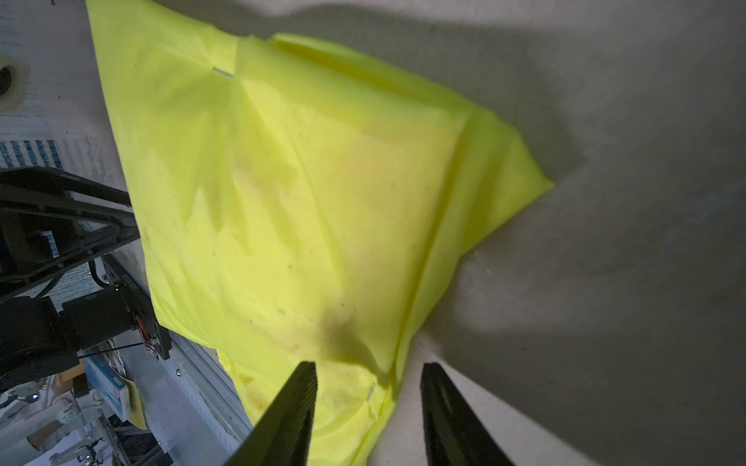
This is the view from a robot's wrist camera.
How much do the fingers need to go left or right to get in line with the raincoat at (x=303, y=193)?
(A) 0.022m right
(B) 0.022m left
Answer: B
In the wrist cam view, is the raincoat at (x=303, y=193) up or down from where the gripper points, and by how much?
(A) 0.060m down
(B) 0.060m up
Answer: B
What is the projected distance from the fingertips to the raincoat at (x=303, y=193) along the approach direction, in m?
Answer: 0.019m
